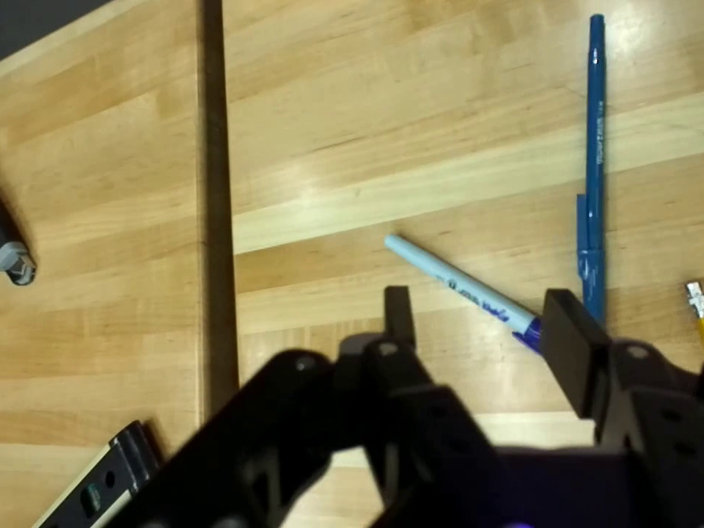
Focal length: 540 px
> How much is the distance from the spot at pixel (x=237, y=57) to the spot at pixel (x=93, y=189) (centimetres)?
16.7
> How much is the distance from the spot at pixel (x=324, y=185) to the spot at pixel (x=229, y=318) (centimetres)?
11.9
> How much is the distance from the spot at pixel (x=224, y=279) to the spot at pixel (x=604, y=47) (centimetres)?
27.1
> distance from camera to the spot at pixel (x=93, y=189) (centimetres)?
44.3
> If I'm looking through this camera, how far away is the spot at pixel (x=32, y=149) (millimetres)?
490
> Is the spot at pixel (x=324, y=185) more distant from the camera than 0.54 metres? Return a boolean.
false
